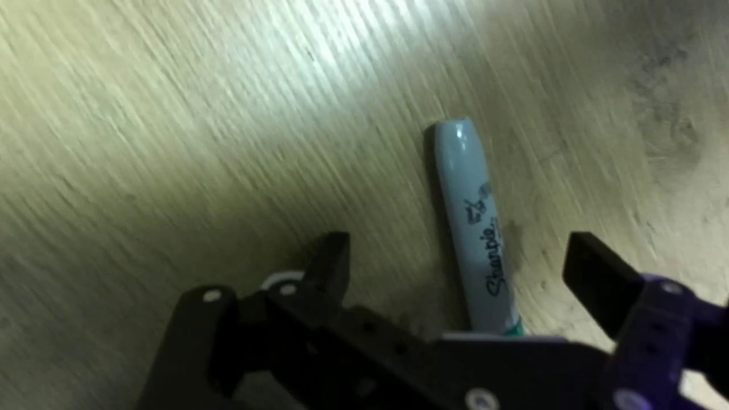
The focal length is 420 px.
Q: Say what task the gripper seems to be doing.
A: The open gripper seems to be reaching to pick up a marker.
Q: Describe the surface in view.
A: It is a light brown surface with a wood-grain look.
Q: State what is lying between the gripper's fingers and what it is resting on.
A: a Sharpie marker on a wood-grain surface
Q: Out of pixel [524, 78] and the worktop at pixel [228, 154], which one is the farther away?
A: pixel [524, 78]
